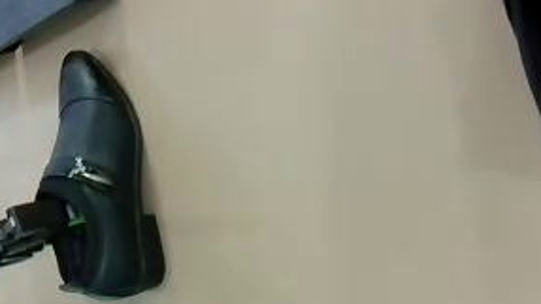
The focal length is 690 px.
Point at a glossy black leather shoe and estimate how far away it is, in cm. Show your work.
Position in the image: (108, 257)
Edges: (40, 185), (140, 166)
Size in pixels = sqrt((140 - 40)^2 + (185 - 166)^2) = 102 px
Actual size ≈ 10.2 cm
Depth = focal length * actual size / size in pixels = 690 * 10.2 / 102 = 69.0 cm
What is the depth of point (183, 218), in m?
0.67
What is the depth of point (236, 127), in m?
0.60
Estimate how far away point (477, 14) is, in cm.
43.0
